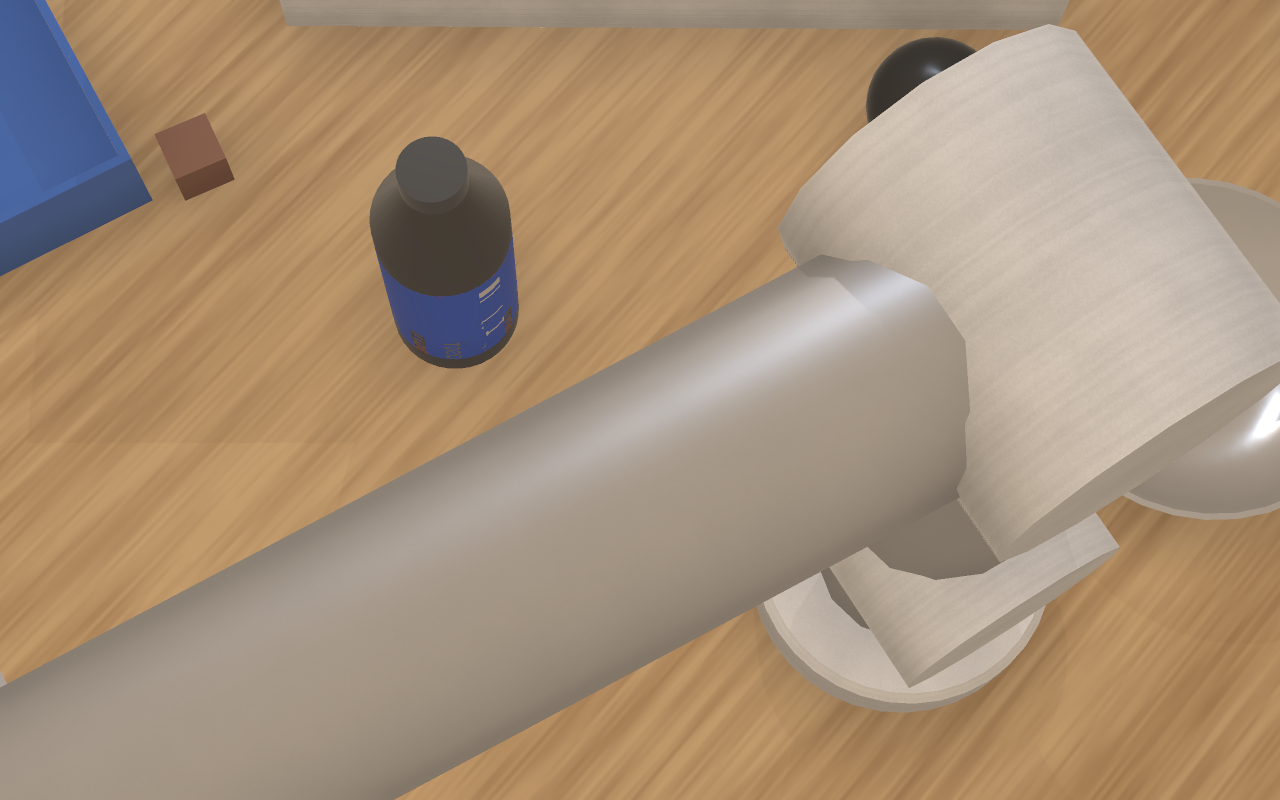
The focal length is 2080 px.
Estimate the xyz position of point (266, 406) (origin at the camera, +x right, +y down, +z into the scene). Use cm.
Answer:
(-18.2, 0.3, 101.3)

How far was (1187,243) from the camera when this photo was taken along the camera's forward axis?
0.563 m

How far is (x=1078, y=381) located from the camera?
0.548 metres

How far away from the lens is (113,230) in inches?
40.87

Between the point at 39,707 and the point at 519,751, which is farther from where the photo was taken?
the point at 519,751

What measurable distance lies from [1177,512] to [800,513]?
0.448m

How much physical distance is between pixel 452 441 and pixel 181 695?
1.503 feet

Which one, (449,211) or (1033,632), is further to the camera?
(1033,632)

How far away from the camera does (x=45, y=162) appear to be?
1045 mm

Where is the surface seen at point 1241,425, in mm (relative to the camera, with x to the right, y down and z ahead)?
(295, 13, 1017)

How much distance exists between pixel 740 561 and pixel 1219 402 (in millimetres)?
136

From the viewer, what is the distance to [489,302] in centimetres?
95.2

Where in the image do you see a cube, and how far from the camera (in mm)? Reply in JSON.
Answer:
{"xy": [194, 156], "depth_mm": 1022}

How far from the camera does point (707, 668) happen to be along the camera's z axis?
38.58 inches

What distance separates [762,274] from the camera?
3.410ft

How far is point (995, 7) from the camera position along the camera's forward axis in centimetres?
106.0

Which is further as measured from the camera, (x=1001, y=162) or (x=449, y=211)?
(x=449, y=211)

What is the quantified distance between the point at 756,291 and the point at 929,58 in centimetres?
44.8
